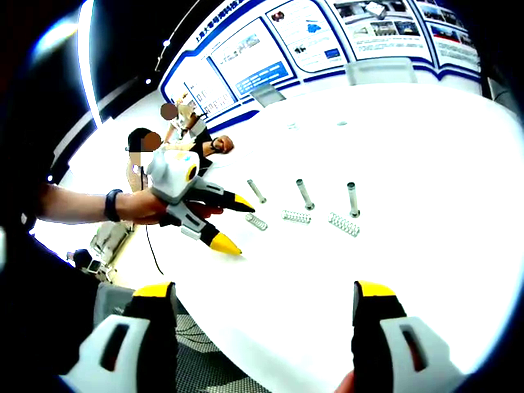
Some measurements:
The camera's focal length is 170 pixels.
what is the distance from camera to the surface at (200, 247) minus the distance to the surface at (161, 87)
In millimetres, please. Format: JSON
{"estimate_mm": -2816}
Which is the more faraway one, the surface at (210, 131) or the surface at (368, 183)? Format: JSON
{"estimate": "surface at (210, 131)"}
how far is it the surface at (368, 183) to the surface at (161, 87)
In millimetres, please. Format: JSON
{"estimate_mm": 5096}
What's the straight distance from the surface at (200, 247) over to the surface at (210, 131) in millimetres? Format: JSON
{"estimate_mm": 3910}
